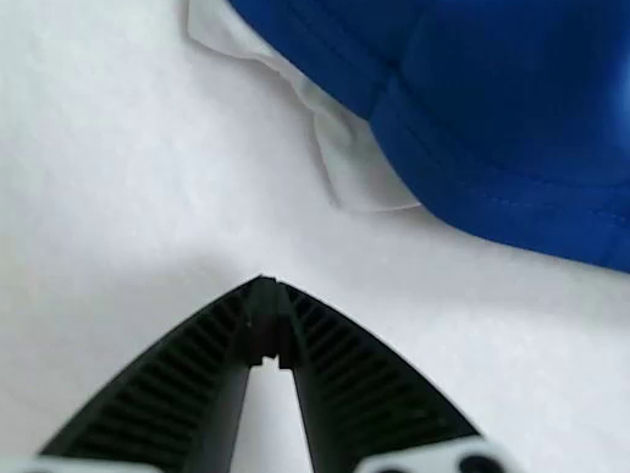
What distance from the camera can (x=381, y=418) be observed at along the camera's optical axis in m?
0.090

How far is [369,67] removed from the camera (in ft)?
0.524

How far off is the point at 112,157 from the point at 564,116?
12.8 cm

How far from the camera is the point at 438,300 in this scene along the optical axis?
0.527 feet

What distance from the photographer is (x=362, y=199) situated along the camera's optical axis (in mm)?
161

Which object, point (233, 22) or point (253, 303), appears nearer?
point (253, 303)

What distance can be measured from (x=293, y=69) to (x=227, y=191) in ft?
0.138

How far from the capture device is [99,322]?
0.520 ft

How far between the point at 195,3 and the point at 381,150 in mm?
72

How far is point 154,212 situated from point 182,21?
6.1 cm

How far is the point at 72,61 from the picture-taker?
0.554 ft

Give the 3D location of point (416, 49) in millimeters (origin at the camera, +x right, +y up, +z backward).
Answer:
(28, 52, -152)

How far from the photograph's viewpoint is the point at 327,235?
0.533ft

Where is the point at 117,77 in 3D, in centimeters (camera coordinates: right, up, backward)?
(-6.1, 4.9, -16.8)

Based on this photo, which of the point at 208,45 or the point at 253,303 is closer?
the point at 253,303

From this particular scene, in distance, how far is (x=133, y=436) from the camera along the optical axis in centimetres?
8.5

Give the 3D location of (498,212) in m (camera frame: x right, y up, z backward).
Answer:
(0.053, 0.007, -0.160)

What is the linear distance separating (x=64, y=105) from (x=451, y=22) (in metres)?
0.116

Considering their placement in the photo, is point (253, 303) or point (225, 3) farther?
point (225, 3)

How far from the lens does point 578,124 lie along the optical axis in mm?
145

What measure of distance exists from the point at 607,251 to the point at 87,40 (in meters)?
0.168
